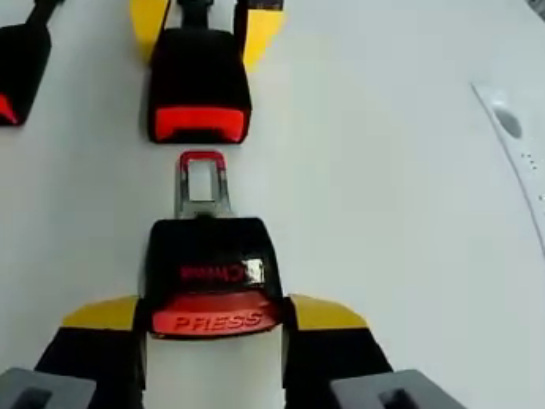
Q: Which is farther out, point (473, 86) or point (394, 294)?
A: point (473, 86)
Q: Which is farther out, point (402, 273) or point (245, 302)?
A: point (402, 273)
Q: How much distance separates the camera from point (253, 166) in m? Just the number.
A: 0.168
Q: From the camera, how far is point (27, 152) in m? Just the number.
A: 0.137
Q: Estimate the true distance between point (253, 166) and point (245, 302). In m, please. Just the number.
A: 0.075
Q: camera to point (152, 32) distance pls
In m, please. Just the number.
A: 0.152
